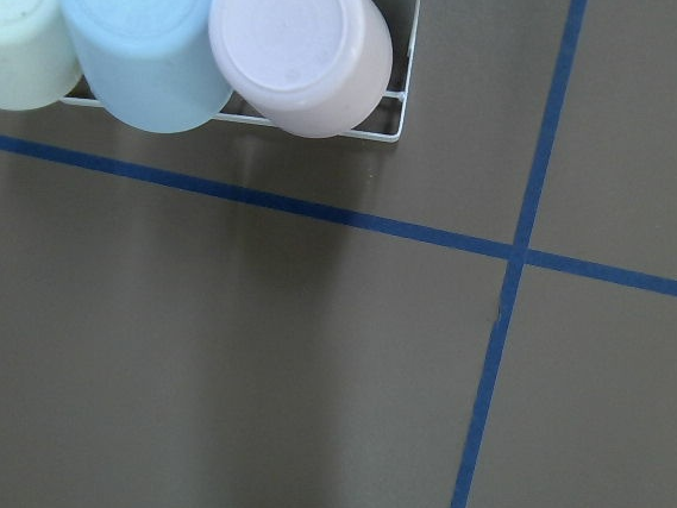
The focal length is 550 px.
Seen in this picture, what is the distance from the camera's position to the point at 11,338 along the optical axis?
375 millimetres

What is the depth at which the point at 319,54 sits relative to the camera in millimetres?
197

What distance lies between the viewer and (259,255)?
1.190 feet

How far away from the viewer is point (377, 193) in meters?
0.36

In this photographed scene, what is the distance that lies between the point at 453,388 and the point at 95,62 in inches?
10.74

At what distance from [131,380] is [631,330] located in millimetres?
328

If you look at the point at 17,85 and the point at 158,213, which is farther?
the point at 158,213

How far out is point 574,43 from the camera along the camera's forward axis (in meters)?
0.34

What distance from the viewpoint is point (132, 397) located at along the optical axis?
1.215ft

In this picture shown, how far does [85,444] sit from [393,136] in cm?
29.2

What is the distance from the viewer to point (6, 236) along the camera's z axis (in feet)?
1.23

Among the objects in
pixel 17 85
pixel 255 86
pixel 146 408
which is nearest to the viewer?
pixel 255 86

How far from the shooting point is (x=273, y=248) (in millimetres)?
362

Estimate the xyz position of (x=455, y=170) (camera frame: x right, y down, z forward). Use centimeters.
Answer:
(7.5, -5.3, 35.2)

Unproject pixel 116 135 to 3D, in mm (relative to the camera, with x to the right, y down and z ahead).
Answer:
(-148, -79, 368)

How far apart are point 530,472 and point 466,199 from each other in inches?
7.14

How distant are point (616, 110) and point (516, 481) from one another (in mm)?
245

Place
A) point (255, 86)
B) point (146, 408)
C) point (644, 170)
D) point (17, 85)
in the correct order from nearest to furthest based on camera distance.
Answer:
point (255, 86) → point (17, 85) → point (644, 170) → point (146, 408)

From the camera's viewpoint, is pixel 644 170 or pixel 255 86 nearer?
pixel 255 86

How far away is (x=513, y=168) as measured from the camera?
0.35m

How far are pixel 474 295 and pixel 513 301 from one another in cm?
2.5

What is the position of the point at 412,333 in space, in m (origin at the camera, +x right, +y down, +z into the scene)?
(0.048, 0.052, 0.356)

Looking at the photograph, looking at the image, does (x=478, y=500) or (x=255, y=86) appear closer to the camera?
(x=255, y=86)
